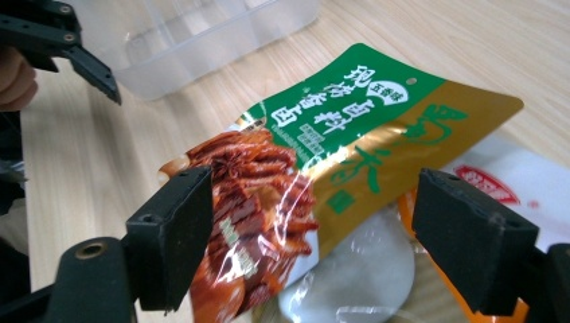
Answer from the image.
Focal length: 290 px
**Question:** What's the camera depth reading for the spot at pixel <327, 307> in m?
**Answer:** ~0.146 m.

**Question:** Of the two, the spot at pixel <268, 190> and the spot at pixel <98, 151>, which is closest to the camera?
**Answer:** The spot at pixel <268, 190>.

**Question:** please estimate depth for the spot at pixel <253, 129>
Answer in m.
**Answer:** ~0.246 m.

